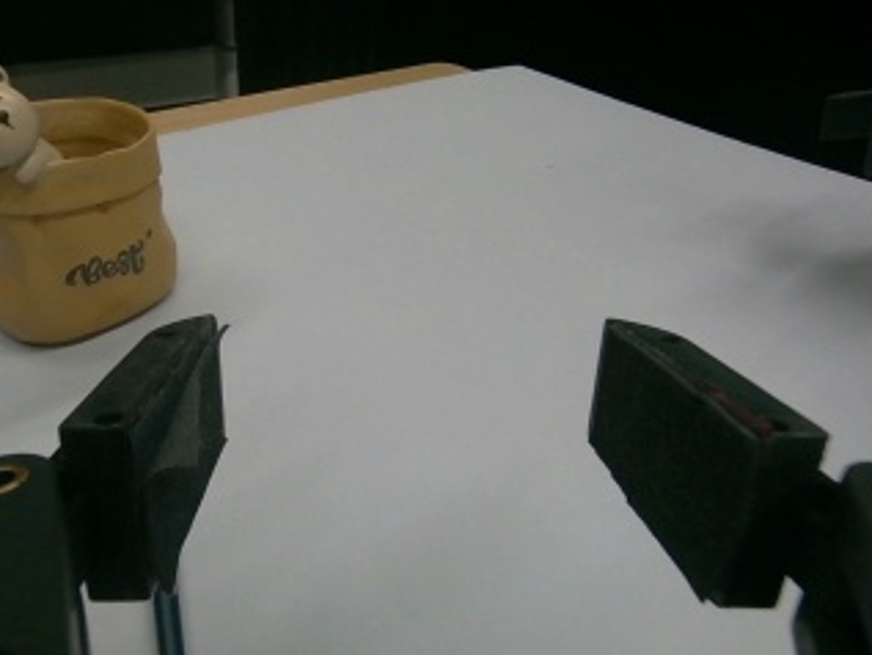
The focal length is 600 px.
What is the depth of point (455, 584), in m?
0.18
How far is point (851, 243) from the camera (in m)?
0.38
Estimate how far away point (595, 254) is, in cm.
34.3
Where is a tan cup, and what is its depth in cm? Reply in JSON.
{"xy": [72, 240], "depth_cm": 22.5}
